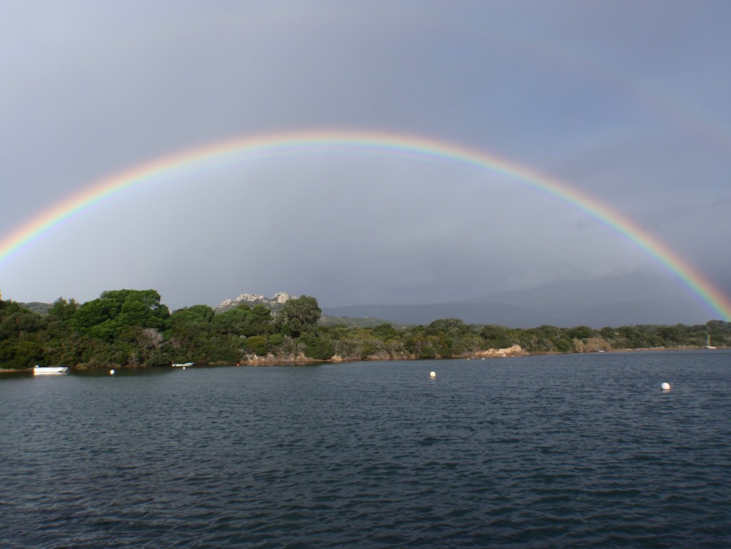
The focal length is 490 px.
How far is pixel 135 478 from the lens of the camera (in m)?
24.3

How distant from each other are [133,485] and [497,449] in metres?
20.1

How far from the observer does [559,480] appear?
23359 mm

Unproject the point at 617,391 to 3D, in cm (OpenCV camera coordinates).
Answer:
(3060, 1415, 5931)

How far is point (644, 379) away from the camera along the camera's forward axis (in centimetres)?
7612

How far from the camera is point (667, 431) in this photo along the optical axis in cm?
3434

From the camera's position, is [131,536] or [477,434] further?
[477,434]

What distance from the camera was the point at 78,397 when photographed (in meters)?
59.7

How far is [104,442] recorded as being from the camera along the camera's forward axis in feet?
108

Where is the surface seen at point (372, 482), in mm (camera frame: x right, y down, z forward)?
(323, 9863, 23266)

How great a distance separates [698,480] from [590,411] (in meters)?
21.1

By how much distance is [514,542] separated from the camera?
16.5 metres

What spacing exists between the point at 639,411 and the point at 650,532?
29780 mm

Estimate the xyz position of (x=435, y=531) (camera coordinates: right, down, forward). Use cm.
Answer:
(251, 916, 1747)

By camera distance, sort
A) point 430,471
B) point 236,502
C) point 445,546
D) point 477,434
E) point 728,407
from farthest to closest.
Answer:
point 728,407 > point 477,434 > point 430,471 > point 236,502 > point 445,546

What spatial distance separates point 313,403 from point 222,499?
3143cm

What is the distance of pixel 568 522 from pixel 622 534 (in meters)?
1.80

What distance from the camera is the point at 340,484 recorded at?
23094 millimetres

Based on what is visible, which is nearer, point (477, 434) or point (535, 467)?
point (535, 467)

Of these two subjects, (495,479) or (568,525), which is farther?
(495,479)

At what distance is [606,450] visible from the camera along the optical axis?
95.3ft

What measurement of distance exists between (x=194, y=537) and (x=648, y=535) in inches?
625

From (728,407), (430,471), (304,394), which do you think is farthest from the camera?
(304,394)
